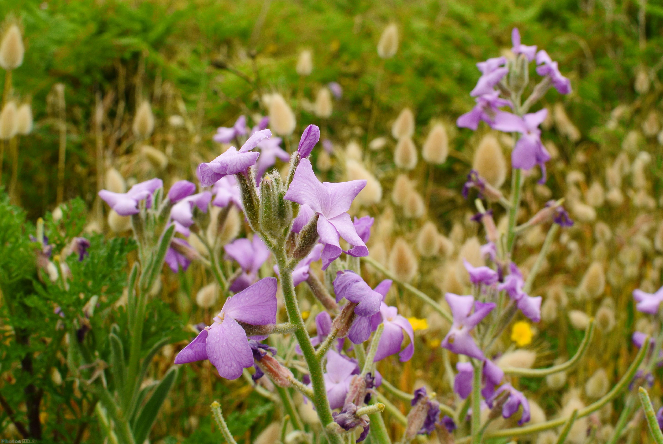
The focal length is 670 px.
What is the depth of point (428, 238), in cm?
29.7
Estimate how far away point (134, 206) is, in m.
0.179
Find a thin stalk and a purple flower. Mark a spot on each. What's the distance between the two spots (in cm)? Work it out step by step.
Thin stalk: pixel (408, 287), depth ≈ 21.6 cm
Purple flower: pixel (329, 210), depth ≈ 13.7 cm
Difference across the image ≈ 3.5 cm
Depth difference = 21.6 - 13.7 = 7.9 cm
Distance = sqrt(difference across the image^2 + depth difference^2) = sqrt(3.5^2 + 7.9^2) = 8.6 cm
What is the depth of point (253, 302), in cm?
13.6
